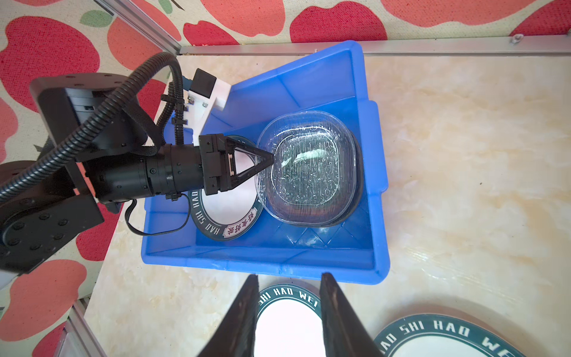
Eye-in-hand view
Estimate the left/right move needed to align the gripper with the lettered plate at x=228, y=213. Measure in centimetres. Return JSON. Count right as positive.
Answer: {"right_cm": -10.7}
What's the approach-axis offset to the lettered plate at x=228, y=213 from the fingertips, in centimetres? Return JSON.
Answer: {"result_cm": 23.4}
